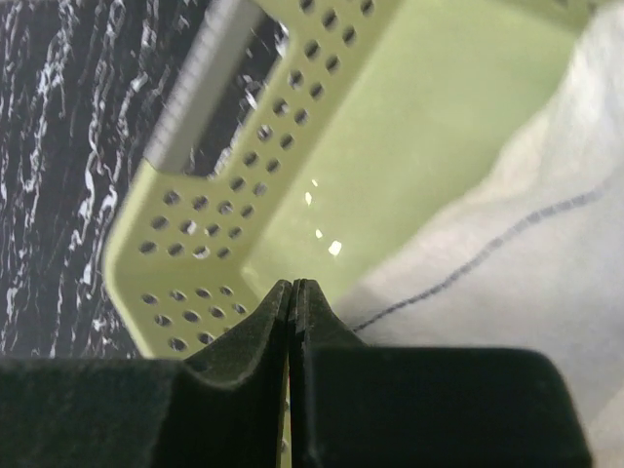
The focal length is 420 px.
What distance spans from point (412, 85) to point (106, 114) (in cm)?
30.0

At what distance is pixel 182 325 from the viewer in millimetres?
202

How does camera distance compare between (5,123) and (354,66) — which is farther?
(5,123)

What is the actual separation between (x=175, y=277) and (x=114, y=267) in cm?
3.2

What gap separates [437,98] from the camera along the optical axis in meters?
0.194

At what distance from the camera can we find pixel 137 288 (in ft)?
0.684

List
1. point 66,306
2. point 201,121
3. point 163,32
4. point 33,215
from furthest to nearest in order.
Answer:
1. point 33,215
2. point 66,306
3. point 163,32
4. point 201,121

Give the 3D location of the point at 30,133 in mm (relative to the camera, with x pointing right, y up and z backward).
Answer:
(-325, 117, -488)

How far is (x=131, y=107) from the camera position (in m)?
0.360

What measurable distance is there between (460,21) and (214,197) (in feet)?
0.468

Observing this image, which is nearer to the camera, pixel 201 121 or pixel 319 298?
pixel 319 298

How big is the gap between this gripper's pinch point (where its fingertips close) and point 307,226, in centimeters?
8.9

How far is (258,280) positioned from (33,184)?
0.367 meters

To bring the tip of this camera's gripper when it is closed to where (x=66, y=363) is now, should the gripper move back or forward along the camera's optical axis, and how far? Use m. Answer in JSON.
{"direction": "back", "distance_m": 0.116}

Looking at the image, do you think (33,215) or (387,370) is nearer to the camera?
(387,370)

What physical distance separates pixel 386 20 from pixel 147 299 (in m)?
0.180

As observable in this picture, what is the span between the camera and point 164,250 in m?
0.218

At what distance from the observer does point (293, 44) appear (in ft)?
0.622

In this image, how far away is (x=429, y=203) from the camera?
19.4cm

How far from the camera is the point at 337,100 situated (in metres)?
0.223

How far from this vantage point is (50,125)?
0.458 meters

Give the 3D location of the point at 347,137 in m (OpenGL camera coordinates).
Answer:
(0.019, 0.051, -0.223)

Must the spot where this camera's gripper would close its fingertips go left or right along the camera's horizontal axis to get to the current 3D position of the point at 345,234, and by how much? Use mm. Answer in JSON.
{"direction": "right", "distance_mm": 24}

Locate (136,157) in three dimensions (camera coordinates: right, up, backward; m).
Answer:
(-0.146, 0.063, -0.350)

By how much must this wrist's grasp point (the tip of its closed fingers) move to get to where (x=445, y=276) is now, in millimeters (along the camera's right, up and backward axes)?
(56, 3, -8)

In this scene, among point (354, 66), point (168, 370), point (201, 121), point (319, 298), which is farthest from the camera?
point (354, 66)

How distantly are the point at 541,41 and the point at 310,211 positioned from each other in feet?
0.432
